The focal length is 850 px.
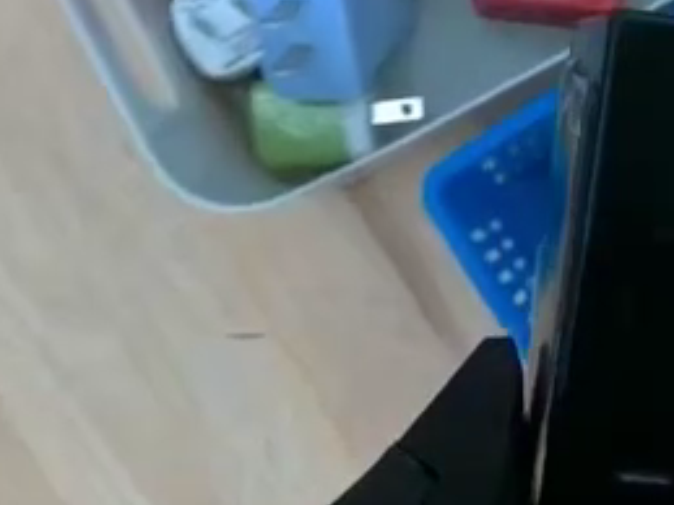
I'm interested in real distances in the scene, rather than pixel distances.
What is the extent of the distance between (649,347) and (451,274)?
202 millimetres

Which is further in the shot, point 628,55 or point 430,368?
point 430,368

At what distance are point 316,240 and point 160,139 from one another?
8.1cm

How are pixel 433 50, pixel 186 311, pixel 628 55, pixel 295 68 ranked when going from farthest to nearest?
pixel 186 311
pixel 433 50
pixel 295 68
pixel 628 55

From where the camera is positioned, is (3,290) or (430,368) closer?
(430,368)

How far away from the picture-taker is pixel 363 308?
282 millimetres

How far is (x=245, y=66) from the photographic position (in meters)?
0.249

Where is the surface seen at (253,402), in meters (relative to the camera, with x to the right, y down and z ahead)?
(-0.026, 0.049, 0.292)

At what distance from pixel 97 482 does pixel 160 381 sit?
0.134 feet

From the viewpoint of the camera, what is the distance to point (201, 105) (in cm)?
24.9

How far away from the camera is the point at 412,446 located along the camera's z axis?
7.6 centimetres

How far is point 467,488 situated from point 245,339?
22.8 cm

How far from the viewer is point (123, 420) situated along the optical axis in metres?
0.303

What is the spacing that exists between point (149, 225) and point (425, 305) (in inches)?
3.82

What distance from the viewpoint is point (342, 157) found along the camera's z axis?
24.9 cm

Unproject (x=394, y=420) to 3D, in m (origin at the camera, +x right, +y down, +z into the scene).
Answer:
(0.020, 0.055, 0.280)

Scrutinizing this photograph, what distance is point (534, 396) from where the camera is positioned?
0.282 feet

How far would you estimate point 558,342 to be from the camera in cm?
7.5

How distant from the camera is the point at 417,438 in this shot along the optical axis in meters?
0.078

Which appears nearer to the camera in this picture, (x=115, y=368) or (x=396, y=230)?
(x=396, y=230)

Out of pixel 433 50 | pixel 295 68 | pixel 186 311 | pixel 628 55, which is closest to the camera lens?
pixel 628 55

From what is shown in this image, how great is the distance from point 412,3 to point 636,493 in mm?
217

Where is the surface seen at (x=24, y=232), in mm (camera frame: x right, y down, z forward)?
(-104, -7, 309)
